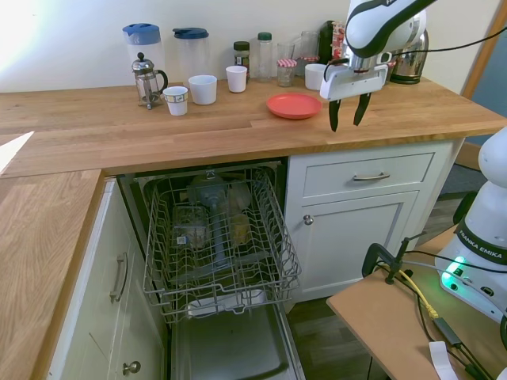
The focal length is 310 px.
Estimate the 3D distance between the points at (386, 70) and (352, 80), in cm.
10.4
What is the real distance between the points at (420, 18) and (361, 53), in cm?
13.5
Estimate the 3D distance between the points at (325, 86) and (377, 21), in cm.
20.4
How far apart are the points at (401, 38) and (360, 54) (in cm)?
8.2
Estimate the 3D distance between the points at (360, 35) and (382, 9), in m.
0.053
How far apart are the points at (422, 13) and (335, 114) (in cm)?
28.1
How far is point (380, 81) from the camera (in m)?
0.832
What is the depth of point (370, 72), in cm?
80.1
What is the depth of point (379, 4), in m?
0.569
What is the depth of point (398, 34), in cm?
61.0
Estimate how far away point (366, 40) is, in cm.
60.5
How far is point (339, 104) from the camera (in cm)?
81.8
